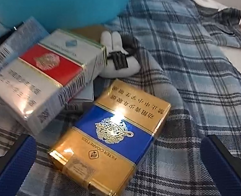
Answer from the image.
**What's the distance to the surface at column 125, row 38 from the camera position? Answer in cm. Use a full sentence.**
The estimated depth of the surface at column 125, row 38 from the camera is 21.5 cm.

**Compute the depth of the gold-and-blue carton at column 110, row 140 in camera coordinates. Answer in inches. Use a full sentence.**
Along the camera's viewing axis, the gold-and-blue carton at column 110, row 140 is 5.1 in out.

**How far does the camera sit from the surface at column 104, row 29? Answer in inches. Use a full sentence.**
The range from the camera to the surface at column 104, row 29 is 8.7 in.

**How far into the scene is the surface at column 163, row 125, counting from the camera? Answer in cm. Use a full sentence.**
From the lens, the surface at column 163, row 125 is about 16.3 cm away.

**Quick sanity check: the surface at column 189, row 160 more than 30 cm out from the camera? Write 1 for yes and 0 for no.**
0

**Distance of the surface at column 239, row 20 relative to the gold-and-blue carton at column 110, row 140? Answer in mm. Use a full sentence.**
The gold-and-blue carton at column 110, row 140 and the surface at column 239, row 20 are 335 mm apart.

